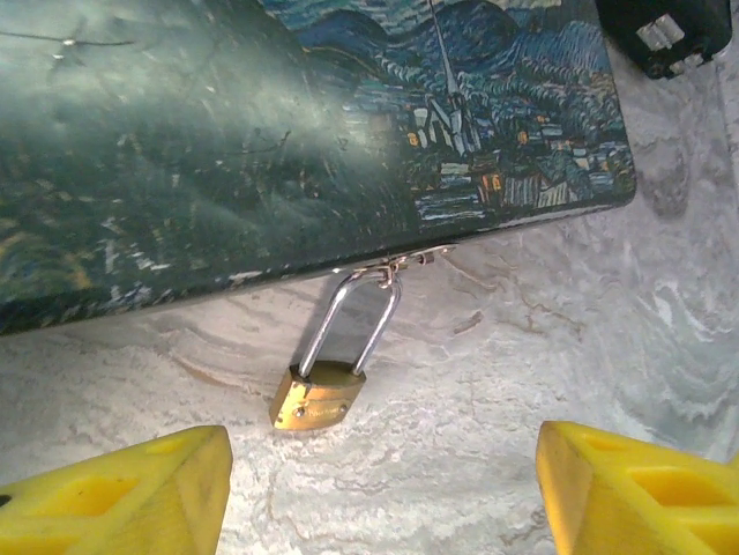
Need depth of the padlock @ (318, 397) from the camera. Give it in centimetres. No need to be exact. 16 centimetres
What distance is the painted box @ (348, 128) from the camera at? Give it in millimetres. 104 millimetres
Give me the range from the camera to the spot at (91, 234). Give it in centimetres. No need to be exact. 7 centimetres
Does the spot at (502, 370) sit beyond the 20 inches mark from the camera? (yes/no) No
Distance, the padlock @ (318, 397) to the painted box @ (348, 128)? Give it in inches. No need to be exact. 4 inches
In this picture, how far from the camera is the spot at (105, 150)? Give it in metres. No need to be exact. 0.07 metres
